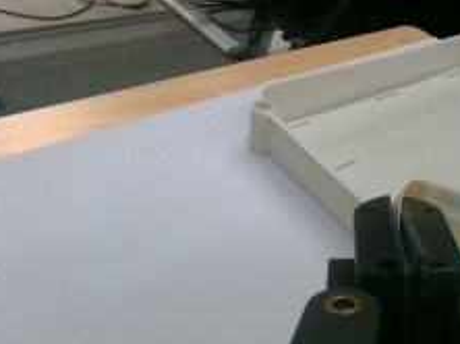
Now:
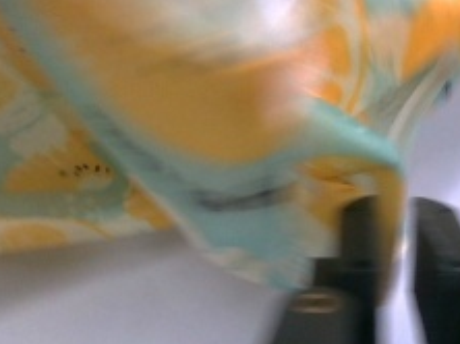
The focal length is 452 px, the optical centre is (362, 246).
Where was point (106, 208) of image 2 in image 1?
out of view
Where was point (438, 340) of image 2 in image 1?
on the gripper
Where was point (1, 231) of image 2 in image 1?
out of view
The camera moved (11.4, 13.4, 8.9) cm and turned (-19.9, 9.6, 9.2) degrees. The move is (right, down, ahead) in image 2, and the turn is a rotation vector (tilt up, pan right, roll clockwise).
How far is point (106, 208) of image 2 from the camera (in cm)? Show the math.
Same point in image 1: out of view, so can't triangulate
Depth by eye ≈ 11.6 cm
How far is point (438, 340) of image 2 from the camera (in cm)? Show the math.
Same point in image 1: it moves with the camera, so can't triangulate
Depth by eye ≈ 8.6 cm
